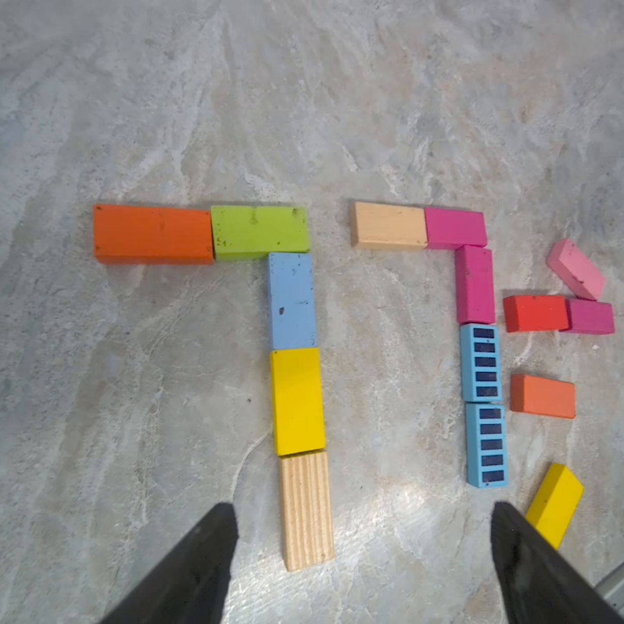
Give the true size of the green block at (260, 231) along its longest axis. Give it in millimetres. Answer in a sentence.
Answer:
At its longest, the green block at (260, 231) measures roughly 60 mm.
Give me the width of the green block at (260, 231), please. Give it in millimetres. Answer in a sentence.
Answer:
To fit around the green block at (260, 231), the fingers should spread 32 mm.
How far from the camera would you say the orange block at (152, 234) is? Give it in millimetres. Answer in a sentence.
Answer:
The range from the camera to the orange block at (152, 234) is 205 mm.
